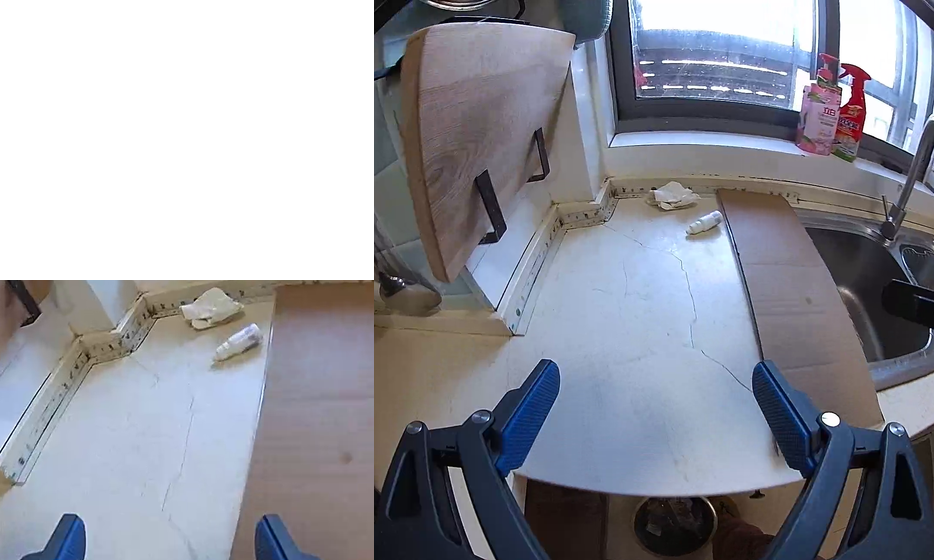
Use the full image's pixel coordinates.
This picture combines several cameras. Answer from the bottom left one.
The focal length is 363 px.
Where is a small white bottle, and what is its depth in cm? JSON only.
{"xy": [238, 342], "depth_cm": 45.9}
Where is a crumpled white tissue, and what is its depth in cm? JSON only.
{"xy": [211, 307], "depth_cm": 52.0}
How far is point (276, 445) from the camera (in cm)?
34.6
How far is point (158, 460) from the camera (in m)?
0.406
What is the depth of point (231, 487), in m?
0.345
